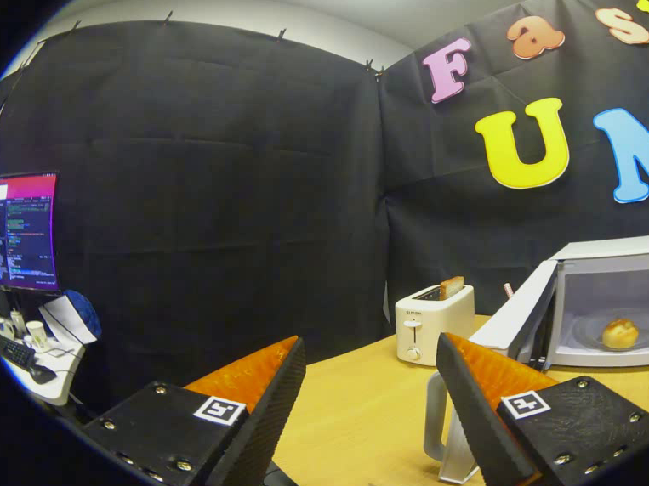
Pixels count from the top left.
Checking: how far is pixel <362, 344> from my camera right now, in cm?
104.1
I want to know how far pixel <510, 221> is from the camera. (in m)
0.688
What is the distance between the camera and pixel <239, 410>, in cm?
7.2
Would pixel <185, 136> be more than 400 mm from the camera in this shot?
yes
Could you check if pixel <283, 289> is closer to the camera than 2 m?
yes
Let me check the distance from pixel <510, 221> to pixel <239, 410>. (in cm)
85.3
